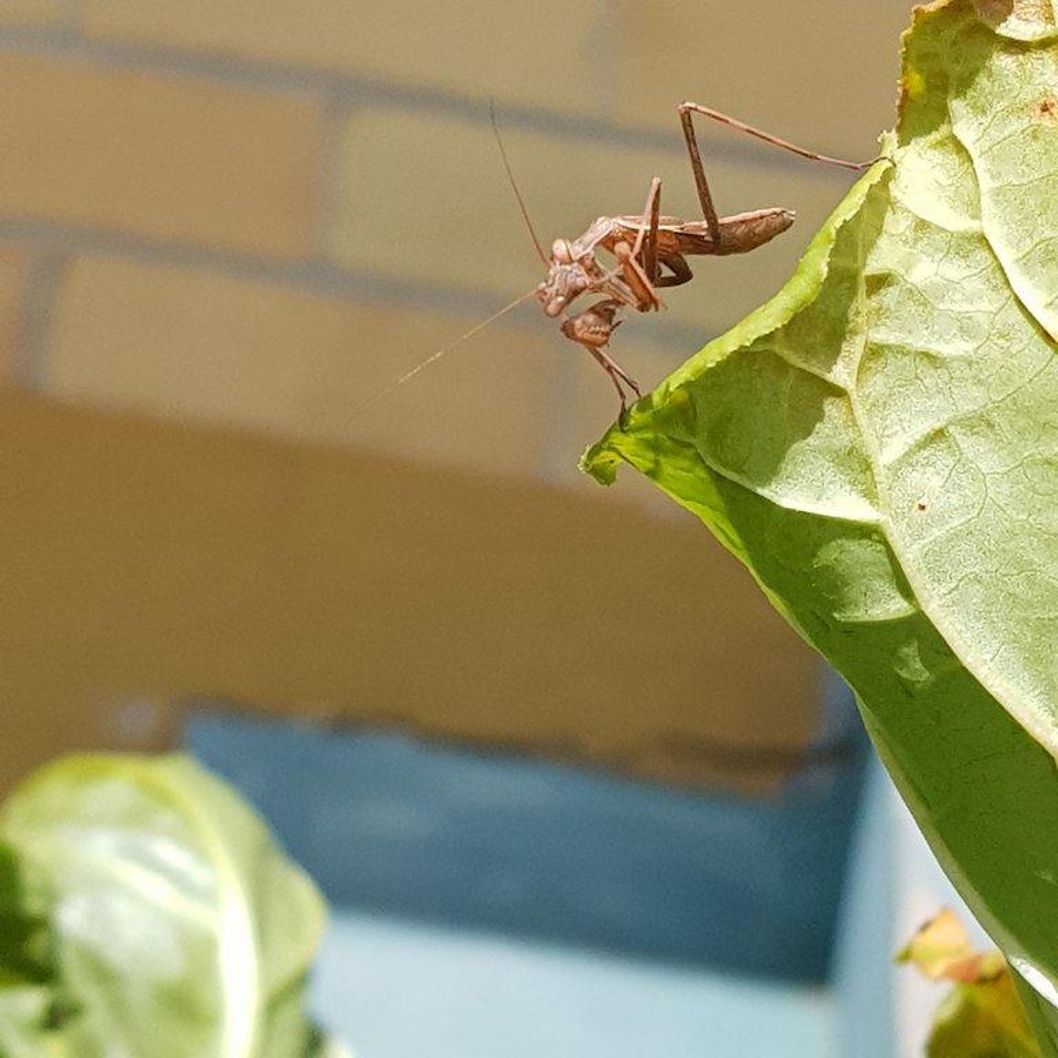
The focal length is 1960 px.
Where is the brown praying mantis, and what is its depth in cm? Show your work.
Location: (639, 255)
Edge pixels: (387, 387), (813, 152)
Size in pixels = sqrt((813 - 387)^2 + (387 - 152)^2) = 487 px
Actual size ≈ 4.0 cm
Distance from the camera = focal length * actual size / size in pixels = 1960 * 4.0 / 487 = 16.1 cm
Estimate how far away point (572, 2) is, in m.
0.233
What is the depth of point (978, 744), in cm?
12.2
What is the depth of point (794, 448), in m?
0.121
